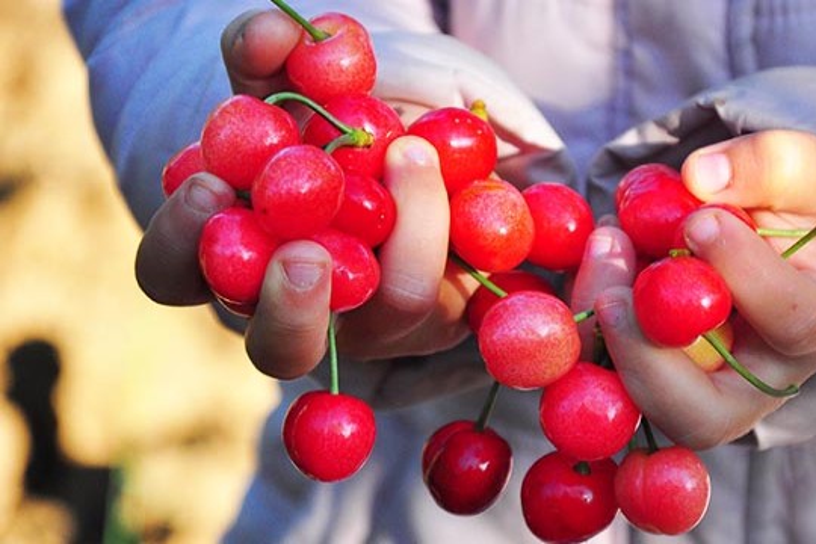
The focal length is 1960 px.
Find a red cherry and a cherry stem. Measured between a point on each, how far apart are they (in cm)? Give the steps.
Red cherry: at (234, 257), depth ≈ 37.6 cm
Cherry stem: at (325, 114), depth ≈ 38.8 cm
Offset in the image plane ≈ 3.3 cm
Depth offset = 38.8 - 37.6 = 1.2 cm
Total distance = √(offset in the image plane² + depth offset²) = √(3.3² + 1.2²) = 3.5 cm
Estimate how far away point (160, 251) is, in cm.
40.2
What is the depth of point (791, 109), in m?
0.425
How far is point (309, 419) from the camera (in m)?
0.386
